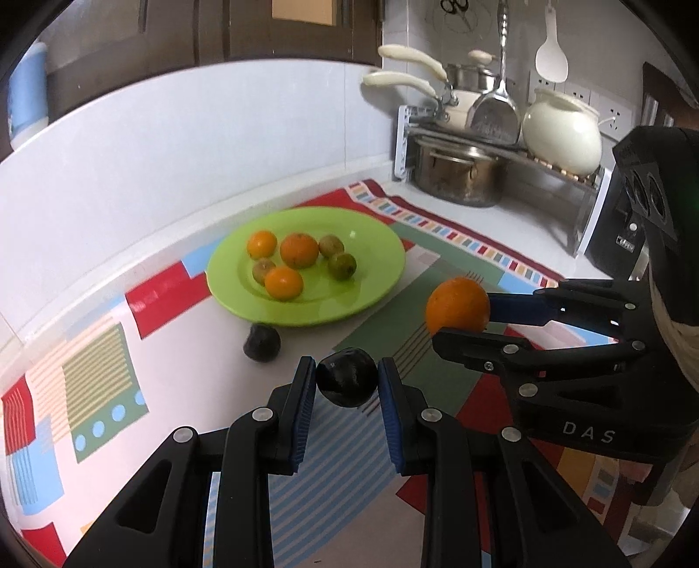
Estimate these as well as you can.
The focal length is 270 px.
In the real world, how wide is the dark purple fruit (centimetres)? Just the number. 2.7
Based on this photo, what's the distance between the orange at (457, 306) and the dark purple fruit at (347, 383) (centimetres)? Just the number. 7.3
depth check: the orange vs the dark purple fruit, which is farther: orange
